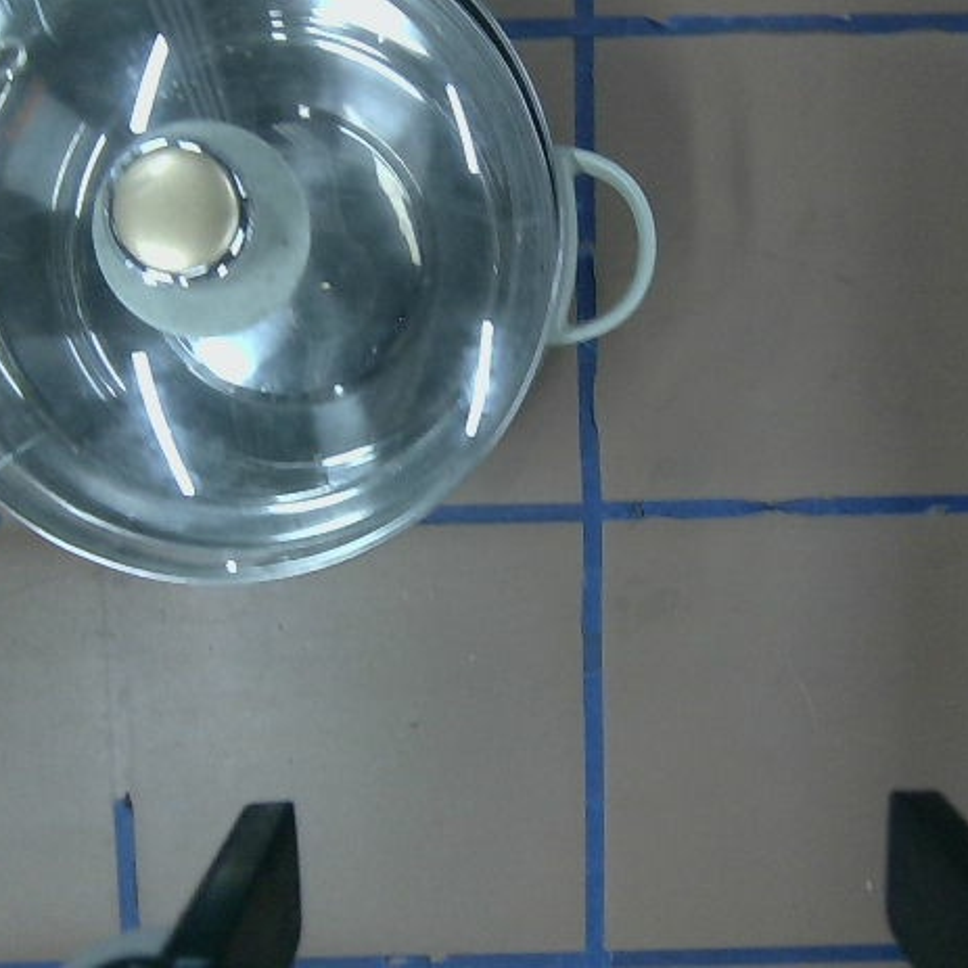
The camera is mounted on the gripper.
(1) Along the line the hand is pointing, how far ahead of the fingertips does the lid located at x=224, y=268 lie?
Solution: about 5.8in
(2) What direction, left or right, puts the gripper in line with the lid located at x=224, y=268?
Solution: left
